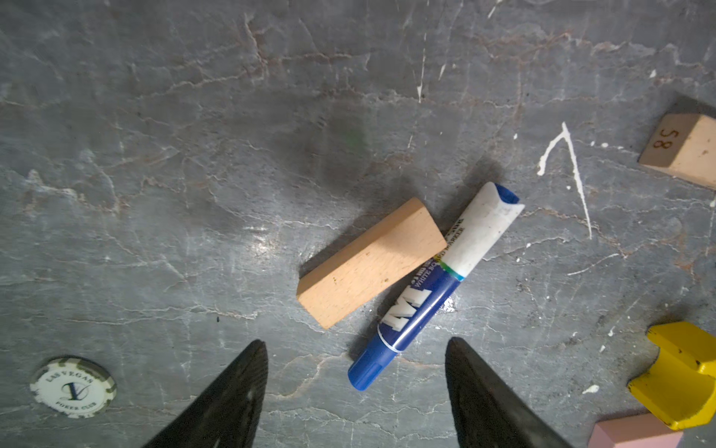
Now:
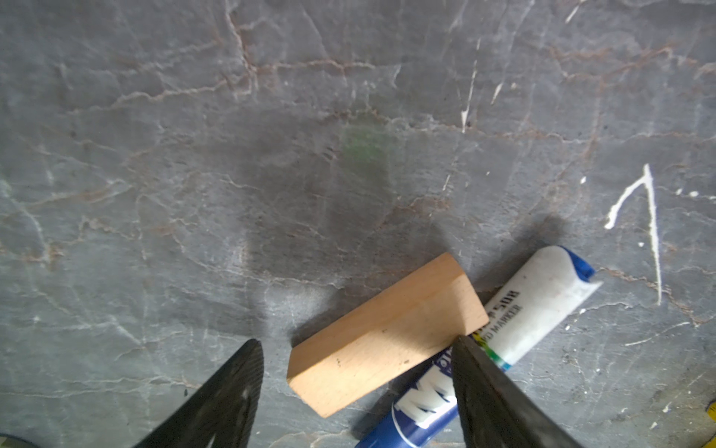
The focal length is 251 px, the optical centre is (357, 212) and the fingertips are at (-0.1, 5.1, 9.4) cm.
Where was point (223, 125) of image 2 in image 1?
[244, 103]
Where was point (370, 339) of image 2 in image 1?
[357, 261]
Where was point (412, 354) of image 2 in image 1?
[390, 273]
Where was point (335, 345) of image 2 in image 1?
[331, 267]
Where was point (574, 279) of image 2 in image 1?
[498, 201]
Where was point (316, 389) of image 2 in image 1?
[318, 303]
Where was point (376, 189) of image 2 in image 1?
[357, 148]
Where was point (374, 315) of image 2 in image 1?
[360, 245]
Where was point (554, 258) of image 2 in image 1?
[486, 190]
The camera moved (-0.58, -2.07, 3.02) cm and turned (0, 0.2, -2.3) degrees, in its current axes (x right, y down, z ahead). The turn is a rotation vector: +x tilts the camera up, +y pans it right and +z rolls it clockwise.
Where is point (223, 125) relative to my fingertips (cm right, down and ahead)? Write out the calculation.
In image 1: (244, 103)
Lens distortion: small, but non-square pixels can throw off triangulation
Depth by eye: about 7.7 cm
Right of the camera: about -4.1 cm
Down from the camera: about -2.5 cm
From the fingertips = (right, down, depth) - fingertips = (-4.1, -2.5, 7.7) - (-0.1, 5.1, 9.4) = (-4.0, -7.6, -1.7) cm
Is that point where the fingertips would close? no
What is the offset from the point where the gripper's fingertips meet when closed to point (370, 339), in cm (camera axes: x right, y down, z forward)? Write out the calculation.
In image 1: (357, 261)
Lens distortion: small
Corrected for the turn = (357, 261) rotated by (0, -0.2, 2.3) degrees = (354, 261)
Shift in y = 261 - 339 = -78 px
Pixels from centre = 261 - 212 = 49 px
Depth = (focal length * move down - pixels from centre * move ahead) / shift = (251 * (-2.07) - 49 * 3.02) / (-78) = (-519.57 - 147.98) / (-78) = -667.55 / (-78) = 8.6 cm
Right of the camera: about 0.5 cm
Down from the camera: about 4.1 cm
From the fingertips = (right, down, depth) - fingertips = (0.5, 4.1, 8.6) - (-0.1, 5.1, 9.4) = (0.6, -1.0, -0.8) cm
Is that point where the fingertips would close? maybe
